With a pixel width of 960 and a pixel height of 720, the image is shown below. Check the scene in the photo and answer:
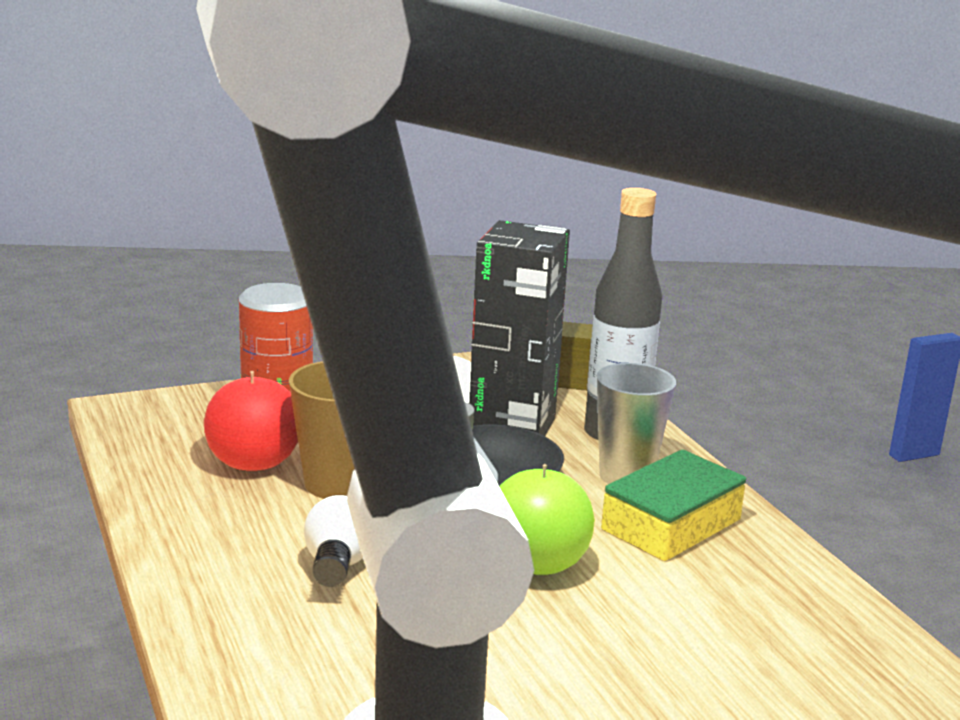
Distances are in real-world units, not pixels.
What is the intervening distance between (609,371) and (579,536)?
8.31 inches

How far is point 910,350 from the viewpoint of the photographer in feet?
8.304

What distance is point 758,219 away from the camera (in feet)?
12.034

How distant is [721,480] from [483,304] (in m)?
0.257

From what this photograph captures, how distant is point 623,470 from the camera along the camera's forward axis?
112.2cm

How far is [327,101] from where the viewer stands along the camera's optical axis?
1.828 ft

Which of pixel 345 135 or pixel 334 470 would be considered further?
pixel 334 470

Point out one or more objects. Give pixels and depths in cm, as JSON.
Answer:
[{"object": "cup", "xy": [631, 416], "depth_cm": 109.5}, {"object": "sponge", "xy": [673, 503], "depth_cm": 102.7}]

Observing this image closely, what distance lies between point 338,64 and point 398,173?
68mm

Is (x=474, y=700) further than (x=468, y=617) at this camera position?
Yes

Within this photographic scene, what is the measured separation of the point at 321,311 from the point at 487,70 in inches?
5.41

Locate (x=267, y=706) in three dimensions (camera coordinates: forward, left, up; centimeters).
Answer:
(83.9, 13.6, -22.2)

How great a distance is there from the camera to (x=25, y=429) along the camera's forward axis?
255.3 cm

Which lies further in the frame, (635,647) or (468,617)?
(635,647)

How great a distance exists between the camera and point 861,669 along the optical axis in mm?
906

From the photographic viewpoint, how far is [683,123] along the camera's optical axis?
62.4cm

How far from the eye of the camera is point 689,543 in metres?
1.039

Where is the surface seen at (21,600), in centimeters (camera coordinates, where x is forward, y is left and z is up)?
(202.2, 70.6, -37.1)
